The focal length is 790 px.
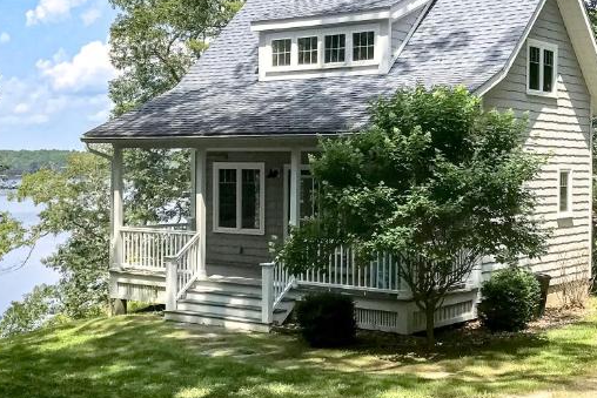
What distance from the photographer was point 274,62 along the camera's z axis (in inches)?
711

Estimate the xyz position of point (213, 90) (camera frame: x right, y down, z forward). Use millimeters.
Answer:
(-1981, -2519, 18351)

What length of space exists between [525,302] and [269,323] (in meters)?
4.60

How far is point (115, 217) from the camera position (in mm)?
17027

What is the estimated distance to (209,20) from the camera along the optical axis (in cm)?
2870

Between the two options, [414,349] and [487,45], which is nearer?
[414,349]

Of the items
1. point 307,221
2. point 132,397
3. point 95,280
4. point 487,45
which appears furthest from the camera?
point 95,280

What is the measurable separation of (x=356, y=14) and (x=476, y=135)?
546cm

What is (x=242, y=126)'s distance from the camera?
1500 centimetres

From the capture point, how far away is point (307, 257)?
12235mm

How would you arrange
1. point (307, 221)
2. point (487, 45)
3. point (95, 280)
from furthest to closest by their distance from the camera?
point (95, 280)
point (487, 45)
point (307, 221)

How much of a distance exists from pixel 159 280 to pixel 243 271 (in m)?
1.86

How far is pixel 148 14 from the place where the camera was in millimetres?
28392

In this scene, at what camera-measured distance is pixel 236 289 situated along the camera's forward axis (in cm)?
1538

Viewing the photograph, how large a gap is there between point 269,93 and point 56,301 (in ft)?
42.9

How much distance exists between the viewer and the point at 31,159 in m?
28.1

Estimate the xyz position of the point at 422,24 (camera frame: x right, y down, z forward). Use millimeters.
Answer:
(2729, -3860, 17313)

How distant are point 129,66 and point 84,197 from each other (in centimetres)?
558

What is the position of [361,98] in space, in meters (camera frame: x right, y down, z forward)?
(1.20, -1.94, 15.12)

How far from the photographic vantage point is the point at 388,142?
37.3 feet

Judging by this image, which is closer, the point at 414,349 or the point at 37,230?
the point at 414,349

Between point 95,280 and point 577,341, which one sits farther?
point 95,280

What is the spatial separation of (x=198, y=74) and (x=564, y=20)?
28.7ft
